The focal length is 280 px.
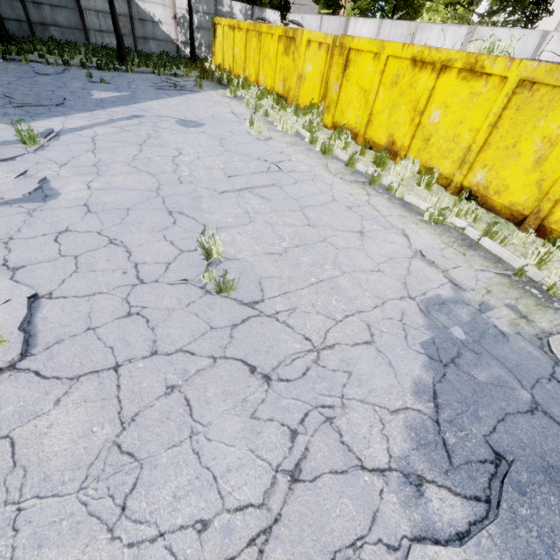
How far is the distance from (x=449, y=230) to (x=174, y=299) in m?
4.97

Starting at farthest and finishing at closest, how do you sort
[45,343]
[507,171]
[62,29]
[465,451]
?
[62,29] > [507,171] > [45,343] > [465,451]

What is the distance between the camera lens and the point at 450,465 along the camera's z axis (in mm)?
2234

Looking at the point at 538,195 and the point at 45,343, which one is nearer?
the point at 45,343

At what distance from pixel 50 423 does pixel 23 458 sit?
0.23 meters

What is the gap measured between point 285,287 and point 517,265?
4007 mm

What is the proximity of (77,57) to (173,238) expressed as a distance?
18.4 m

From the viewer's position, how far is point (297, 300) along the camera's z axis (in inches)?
134

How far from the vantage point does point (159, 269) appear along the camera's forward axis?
348cm

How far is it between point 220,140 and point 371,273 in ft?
19.6

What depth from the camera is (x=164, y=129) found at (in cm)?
775

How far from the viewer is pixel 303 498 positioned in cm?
195

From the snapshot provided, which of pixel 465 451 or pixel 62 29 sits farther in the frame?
pixel 62 29

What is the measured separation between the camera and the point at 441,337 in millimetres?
3270

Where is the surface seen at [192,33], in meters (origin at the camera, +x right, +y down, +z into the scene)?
(-5.55, -15.71, 17.86)

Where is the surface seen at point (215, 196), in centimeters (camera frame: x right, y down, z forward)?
(-118, -154, 516)

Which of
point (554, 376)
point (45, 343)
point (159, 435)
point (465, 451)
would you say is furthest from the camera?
point (554, 376)

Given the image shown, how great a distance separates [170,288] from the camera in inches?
129

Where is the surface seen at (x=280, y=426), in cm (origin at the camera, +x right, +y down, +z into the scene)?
(0, 120, 229)

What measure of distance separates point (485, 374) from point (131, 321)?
372 cm

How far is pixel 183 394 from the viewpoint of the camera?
2375 millimetres

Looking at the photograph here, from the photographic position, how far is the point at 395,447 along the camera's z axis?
2.28m

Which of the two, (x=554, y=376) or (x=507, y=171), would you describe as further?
(x=507, y=171)
